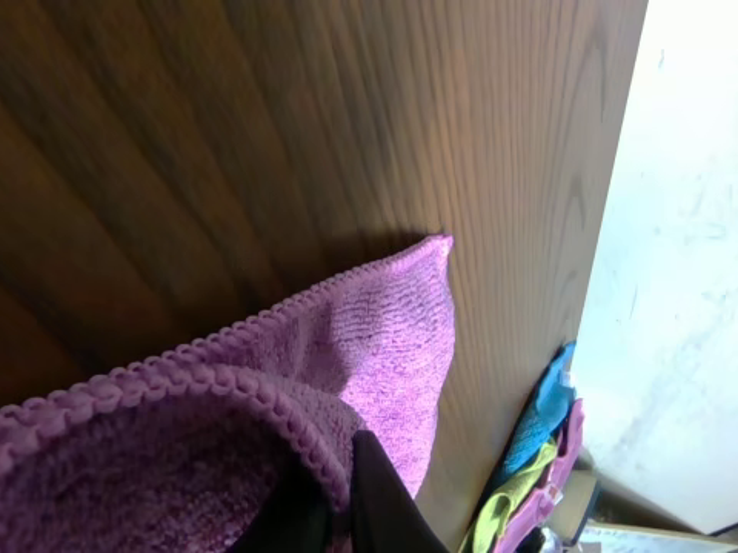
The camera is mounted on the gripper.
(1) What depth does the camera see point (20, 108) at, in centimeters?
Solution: 5.3
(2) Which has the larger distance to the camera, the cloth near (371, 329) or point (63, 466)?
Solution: cloth near (371, 329)
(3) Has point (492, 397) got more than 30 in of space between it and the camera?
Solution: No
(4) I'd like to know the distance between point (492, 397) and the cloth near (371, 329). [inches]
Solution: 9.8
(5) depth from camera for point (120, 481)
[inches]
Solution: 2.9
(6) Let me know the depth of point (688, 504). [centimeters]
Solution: 111.2
